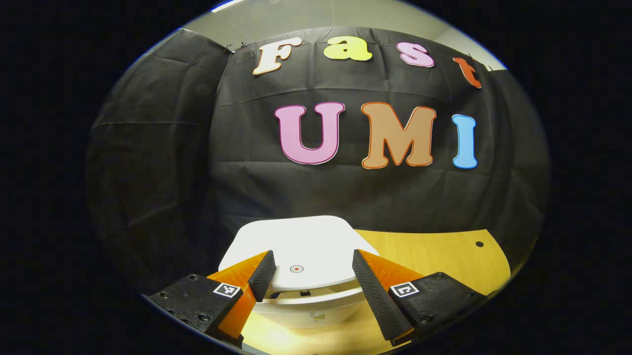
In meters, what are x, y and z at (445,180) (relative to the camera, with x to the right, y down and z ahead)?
(0.581, 0.006, 0.520)

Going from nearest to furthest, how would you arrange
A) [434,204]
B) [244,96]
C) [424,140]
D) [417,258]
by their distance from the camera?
[417,258], [424,140], [434,204], [244,96]

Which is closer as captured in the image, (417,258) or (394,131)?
(417,258)

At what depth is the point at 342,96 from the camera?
1.798 ft

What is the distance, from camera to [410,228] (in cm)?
65.0

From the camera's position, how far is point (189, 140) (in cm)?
52.6

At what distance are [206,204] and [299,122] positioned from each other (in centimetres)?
69.2

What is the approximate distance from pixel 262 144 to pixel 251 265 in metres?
0.689

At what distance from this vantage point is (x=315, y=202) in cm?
74.0

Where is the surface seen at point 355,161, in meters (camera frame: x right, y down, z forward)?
(0.161, -0.079, 0.620)

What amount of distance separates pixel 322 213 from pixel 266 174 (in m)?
0.357

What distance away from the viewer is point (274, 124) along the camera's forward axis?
2.183 feet

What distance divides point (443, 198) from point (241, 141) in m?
1.045

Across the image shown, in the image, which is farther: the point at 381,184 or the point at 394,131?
the point at 381,184

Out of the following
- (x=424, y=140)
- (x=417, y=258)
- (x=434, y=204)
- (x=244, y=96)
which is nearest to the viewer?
(x=417, y=258)

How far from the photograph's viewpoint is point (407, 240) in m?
0.514

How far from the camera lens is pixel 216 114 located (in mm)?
675

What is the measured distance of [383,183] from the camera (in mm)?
619

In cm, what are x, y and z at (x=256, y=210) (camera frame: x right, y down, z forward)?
(-34.0, 20.6, 82.5)

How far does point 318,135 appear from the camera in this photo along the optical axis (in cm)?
63.2

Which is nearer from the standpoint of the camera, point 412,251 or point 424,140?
point 412,251

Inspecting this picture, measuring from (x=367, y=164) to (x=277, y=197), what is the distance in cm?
47.1

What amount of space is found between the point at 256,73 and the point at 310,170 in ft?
2.170
